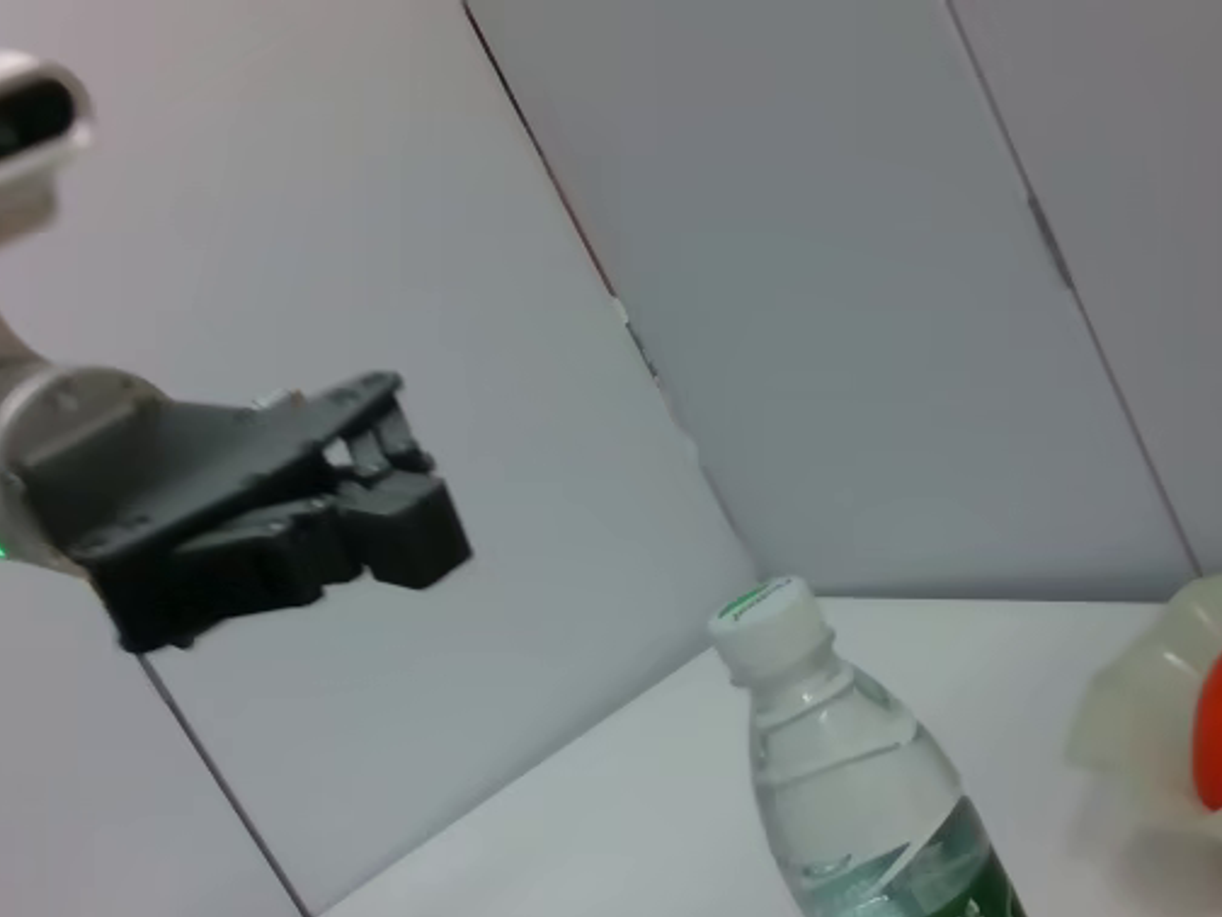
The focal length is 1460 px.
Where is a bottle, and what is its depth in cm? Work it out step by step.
Location: (881, 850)
Endpoints: (801, 908), (979, 819)
Apparent size = √((979 − 801)² + (908 − 819)²) = 199 px
True size ≈ 5.7 cm
Depth = focal length × true size / apparent size = 1460 × 5.7 / 199 = 41.8 cm
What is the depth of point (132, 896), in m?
0.876
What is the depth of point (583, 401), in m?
1.014
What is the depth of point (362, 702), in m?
0.940
